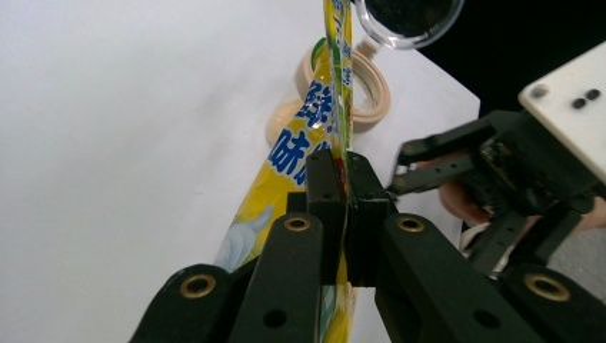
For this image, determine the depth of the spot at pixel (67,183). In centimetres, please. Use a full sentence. Seen from the camera, the spot at pixel (67,183) lies at a depth of 22 centimetres.
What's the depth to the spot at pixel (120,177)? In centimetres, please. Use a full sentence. The spot at pixel (120,177) lies at roughly 23 centimetres from the camera.
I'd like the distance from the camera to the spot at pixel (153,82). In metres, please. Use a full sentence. The distance between the lens and the spot at pixel (153,82) is 0.28 metres.
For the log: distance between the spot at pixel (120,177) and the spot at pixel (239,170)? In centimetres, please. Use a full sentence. The estimated distance from the spot at pixel (239,170) to the spot at pixel (120,177) is 9 centimetres.
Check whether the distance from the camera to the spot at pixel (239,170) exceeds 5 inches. yes
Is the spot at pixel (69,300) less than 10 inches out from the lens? yes
